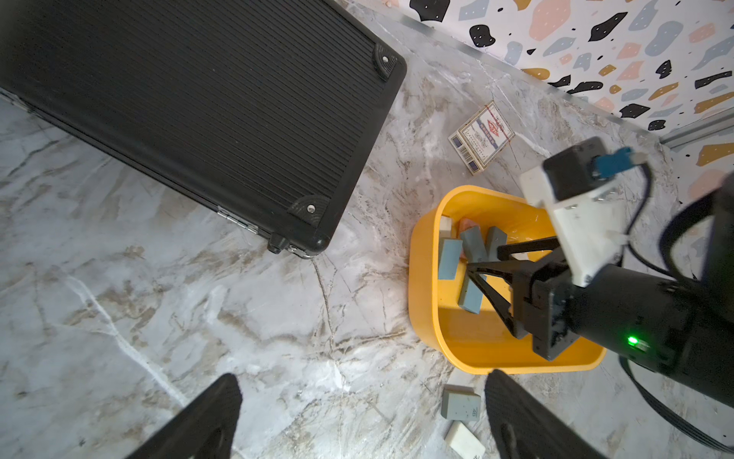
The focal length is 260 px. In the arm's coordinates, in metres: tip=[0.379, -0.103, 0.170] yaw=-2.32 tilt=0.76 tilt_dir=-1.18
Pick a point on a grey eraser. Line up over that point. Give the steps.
Grey eraser: at (461, 405)
Where the gripper would land: (299, 331)
Offset right in the picture ≈ 0.172 m
Offset up in the picture ≈ -0.078 m
Picture right, in the arm's axes = (cos(yaw), sin(yaw)) = (cos(-2.32), sin(-2.32)) = (-0.681, -0.732)
Picture up, in the arm's axes = (-sin(yaw), cos(yaw)) = (0.732, -0.681)
Move = offset right × picture right + offset up × picture up = 0.172 × (-0.681, -0.732) + (-0.078) × (0.732, -0.681) = (-0.174, -0.073) m
New position = tip + move = (0.379, -0.103) + (-0.174, -0.073) = (0.205, -0.176) m
Length of the move = √((-0.174)² + (-0.073)²) = 0.189 m
Already lined up (within 0.02 m)? 0.189 ≥ 0.02, so no
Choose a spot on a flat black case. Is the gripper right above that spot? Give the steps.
Flat black case: at (198, 111)
Where the gripper would land: (299, 331)
Offset right in the picture ≈ -0.086 m
Offset up in the picture ≈ 0.150 m
Picture right, in the arm's axes = (cos(yaw), sin(yaw)) = (cos(-2.32), sin(-2.32)) = (-0.681, -0.732)
Picture up, in the arm's axes = (-sin(yaw), cos(yaw)) = (0.732, -0.681)
Move = offset right × picture right + offset up × picture up = -0.086 × (-0.681, -0.732) + 0.150 × (0.732, -0.681) = (0.168, -0.039) m
New position = tip + move = (0.379, -0.103) + (0.168, -0.039) = (0.547, -0.142) m
Length of the move = √(0.168² + (-0.039)²) = 0.172 m
Lined up (within 0.02 m)? 0.172 ≥ 0.02, so no
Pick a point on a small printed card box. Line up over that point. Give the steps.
Small printed card box: at (481, 136)
Where the gripper would land: (299, 331)
Offset right in the picture ≈ 0.219 m
Offset up in the picture ≈ 0.219 m
Picture right, in the arm's axes = (cos(yaw), sin(yaw)) = (cos(-2.32), sin(-2.32)) = (-0.681, -0.732)
Picture up, in the arm's axes = (-sin(yaw), cos(yaw)) = (0.732, -0.681)
Move = offset right × picture right + offset up × picture up = 0.219 × (-0.681, -0.732) + 0.219 × (0.732, -0.681) = (0.011, -0.309) m
New position = tip + move = (0.379, -0.103) + (0.011, -0.309) = (0.390, -0.412) m
Length of the move = √(0.011² + (-0.309)²) = 0.309 m
Already lined up (within 0.02 m)? 0.309 ≥ 0.02, so no
